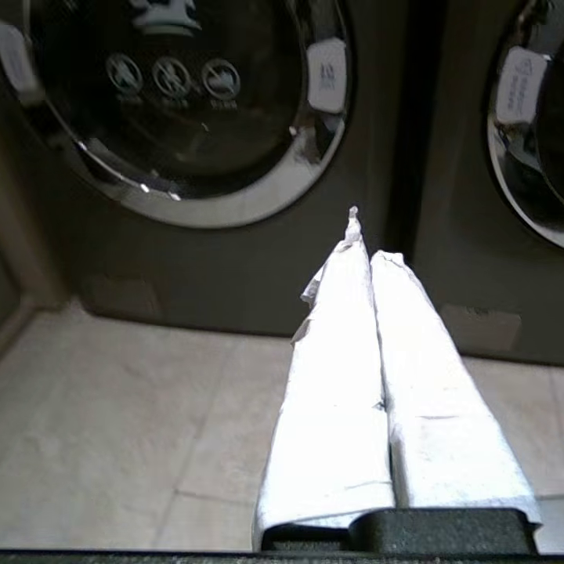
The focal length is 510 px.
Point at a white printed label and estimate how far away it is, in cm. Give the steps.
Position in the image: (525, 67)
Edge pixels: (511, 123), (528, 50)
Apparent span = √((528 - 511)² + (123 - 50)²) = 75 px
True span ≈ 9.7 cm
Distance from the camera = focal length × true span / apparent span = 510 × 9.7 / 75 = 66.0 cm
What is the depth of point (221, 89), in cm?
77.5
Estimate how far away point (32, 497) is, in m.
0.869
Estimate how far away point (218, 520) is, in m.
0.840
